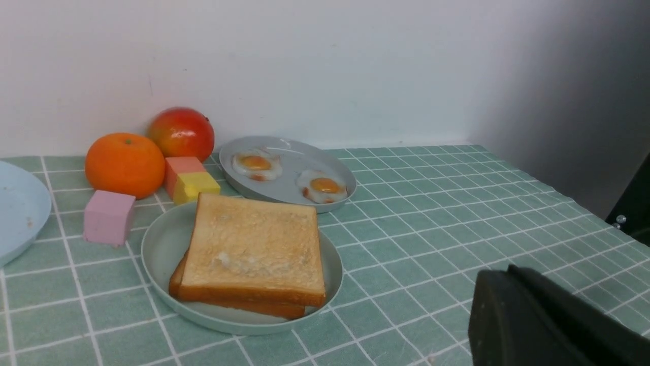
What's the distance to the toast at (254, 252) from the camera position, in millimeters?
405 mm.

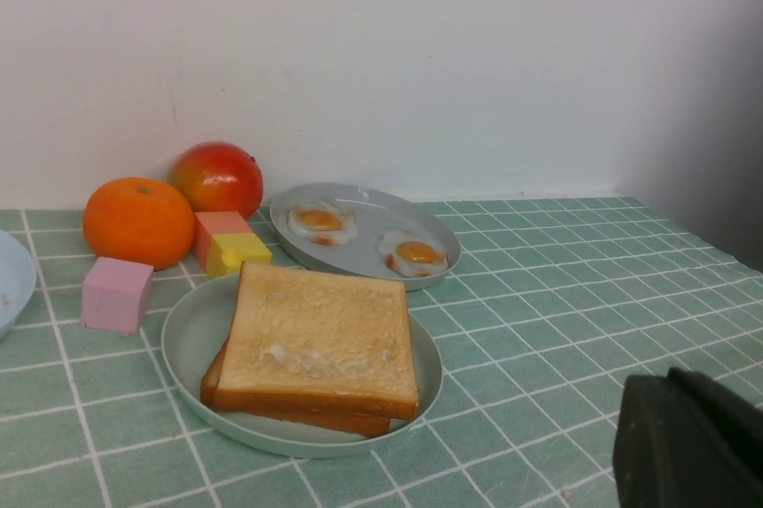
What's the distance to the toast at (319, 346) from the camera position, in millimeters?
403 mm.

